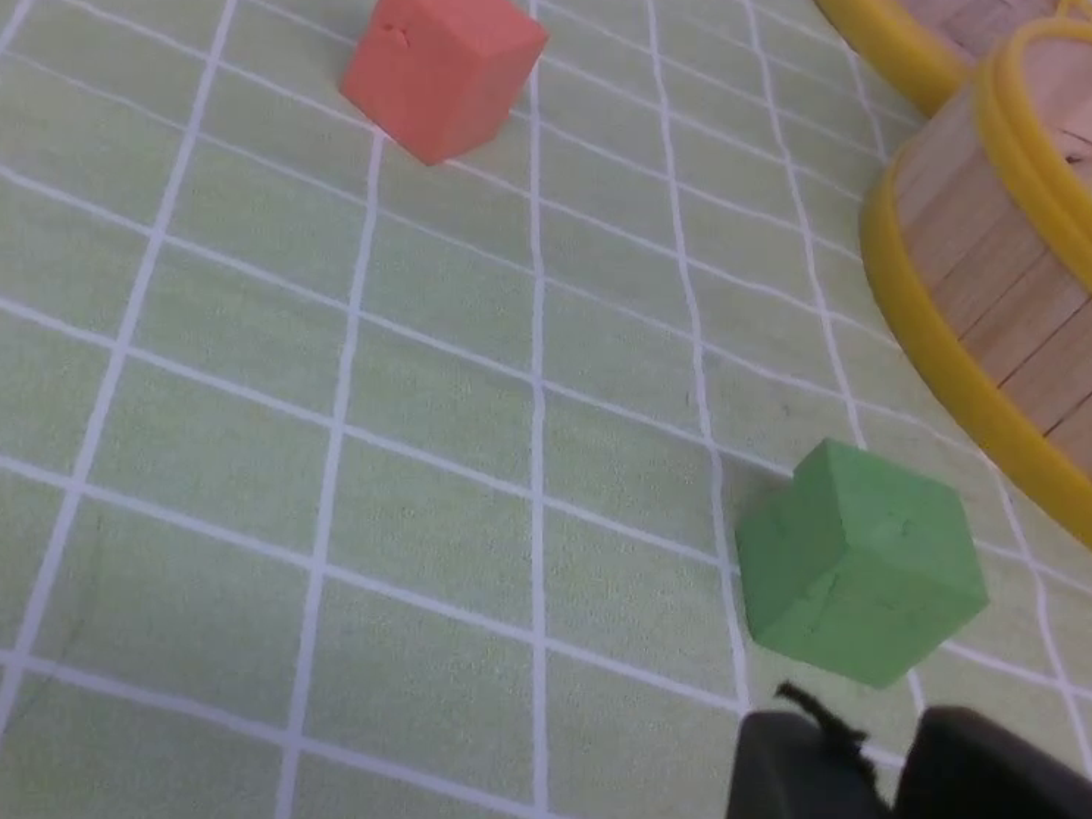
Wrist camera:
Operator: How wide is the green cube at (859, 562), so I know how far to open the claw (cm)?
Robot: 5.4
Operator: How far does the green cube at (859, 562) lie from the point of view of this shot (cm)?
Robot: 27.4
